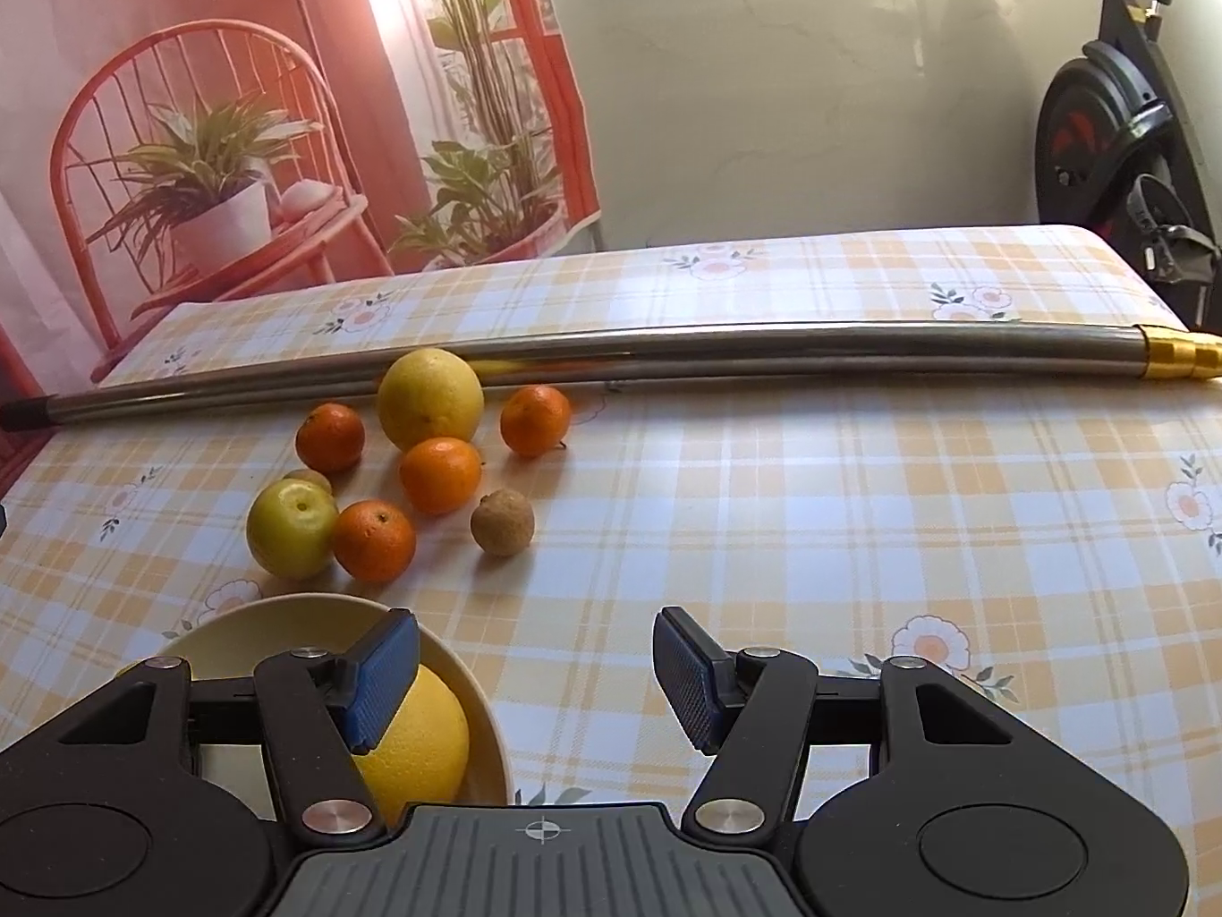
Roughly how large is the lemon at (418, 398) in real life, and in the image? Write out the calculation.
Actual size ~ 5.5 cm
Opposite edges: (375, 406), (481, 388)
Size in the image = sqrt((481 - 375)**2 + (406 - 388)**2) = 108 px
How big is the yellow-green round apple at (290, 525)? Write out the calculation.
Actual size ~ 4.7 cm
Opposite edges: (282, 578), (298, 478)
Size in the image = sqrt((298 - 282)**2 + (578 - 478)**2) = 101 px
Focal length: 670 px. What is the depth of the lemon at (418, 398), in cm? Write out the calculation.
Distance = focal length * actual size / size in the image = 670 * 5.5 / 108 = 34.1 cm
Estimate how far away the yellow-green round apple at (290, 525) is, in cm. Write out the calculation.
Distance = focal length * actual size / size in the image = 670 * 4.7 / 101 = 31.2 cm
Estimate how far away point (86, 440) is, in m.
0.490
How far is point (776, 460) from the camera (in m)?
0.294
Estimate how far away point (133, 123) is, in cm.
62.5
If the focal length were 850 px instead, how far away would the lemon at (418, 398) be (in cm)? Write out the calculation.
Distance = focal length * actual size / size in the image = 850 * 5.5 / 108 = 43.3 cm
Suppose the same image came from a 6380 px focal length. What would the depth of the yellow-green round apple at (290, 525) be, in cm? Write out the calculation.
Distance = focal length * actual size / size in the image = 6380 * 4.7 / 101 = 296.9 cm
